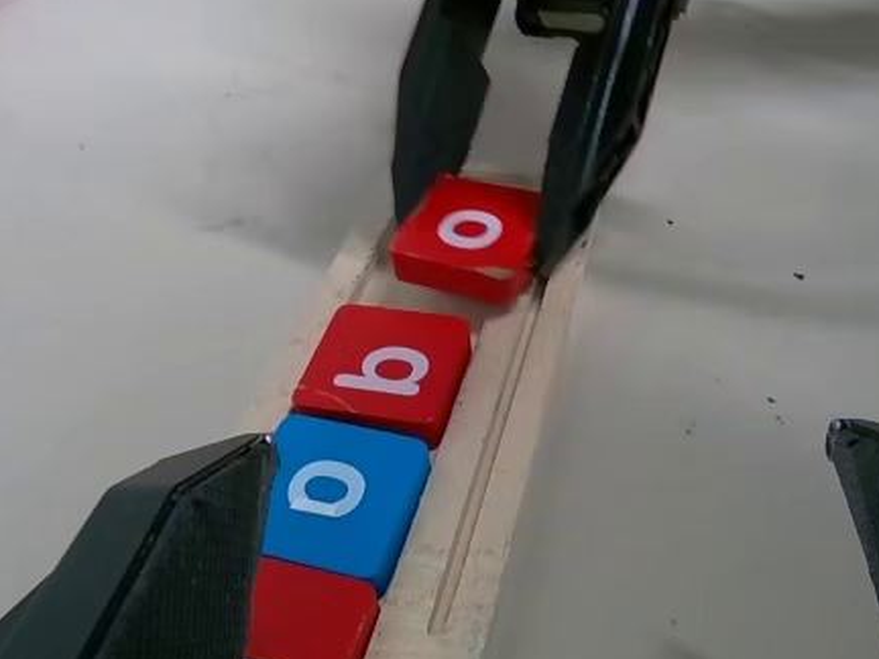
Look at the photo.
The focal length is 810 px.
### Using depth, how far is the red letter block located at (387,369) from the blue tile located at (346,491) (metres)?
That's roughly 0.031 metres.

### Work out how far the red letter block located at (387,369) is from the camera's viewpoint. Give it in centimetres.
16.6 centimetres.

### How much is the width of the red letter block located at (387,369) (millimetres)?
Somewhere near 31 millimetres.

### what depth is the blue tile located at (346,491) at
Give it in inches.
It's 5.8 inches away.

